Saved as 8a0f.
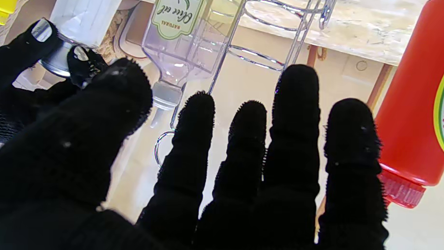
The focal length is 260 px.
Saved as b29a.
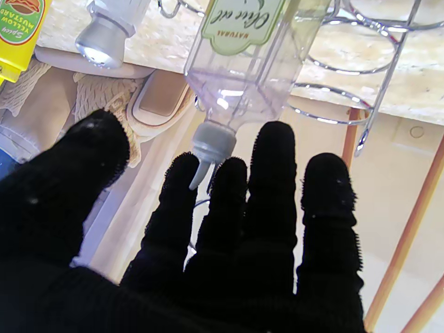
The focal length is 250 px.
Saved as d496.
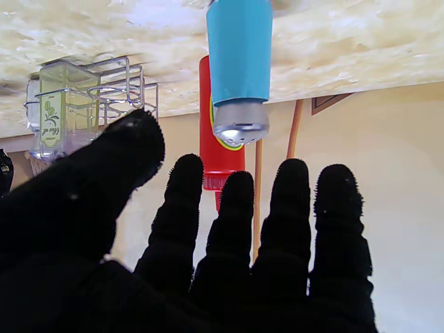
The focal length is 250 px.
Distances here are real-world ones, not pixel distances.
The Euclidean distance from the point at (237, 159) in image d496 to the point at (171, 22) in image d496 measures 5 inches.
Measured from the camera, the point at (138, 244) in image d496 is 21 inches away.
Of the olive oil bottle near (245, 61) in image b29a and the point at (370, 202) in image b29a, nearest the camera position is the olive oil bottle near (245, 61) in image b29a.
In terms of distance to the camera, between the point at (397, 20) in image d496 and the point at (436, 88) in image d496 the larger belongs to the point at (436, 88) in image d496.
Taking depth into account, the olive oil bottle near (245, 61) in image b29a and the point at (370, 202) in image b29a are 12 inches apart.
